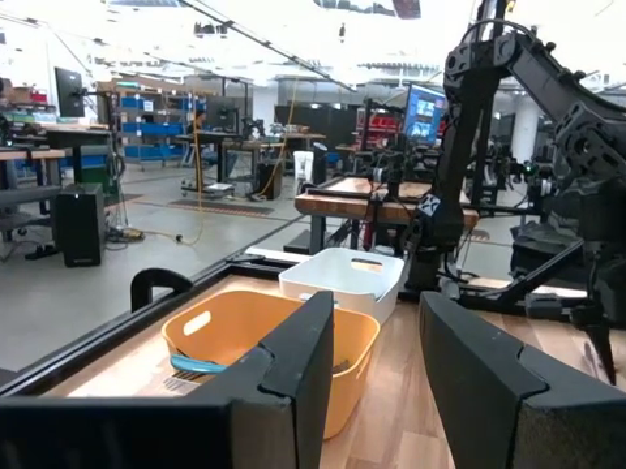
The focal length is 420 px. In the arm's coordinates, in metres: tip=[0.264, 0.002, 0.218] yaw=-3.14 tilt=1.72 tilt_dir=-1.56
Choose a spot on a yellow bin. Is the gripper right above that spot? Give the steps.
Yellow bin: at (217, 330)
Where the gripper would land: below the image
Error right in the image ≈ -0.149 m
Error up in the image ≈ 0.369 m
Image right, in the arm's axes = (cos(yaw), sin(yaw)) = (cos(-3.14), sin(-3.14)) = (-1.000, -0.002)
Image up, in the arm's axes = (-sin(yaw), cos(yaw)) = (0.002, -1.000)
Move = error right × image right + error up × image up = -0.149 × (-1.000, -0.002) + 0.369 × (0.002, -1.000) = (0.150, -0.369) m
Goal = tip + move = (0.264, 0.002) + (0.150, -0.369) = (0.414, -0.367) m
Length of the move = √(0.150² + (-0.369)²) = 0.398 m
Lined up (within 0.02 m)? 0.398 ≥ 0.02, so no
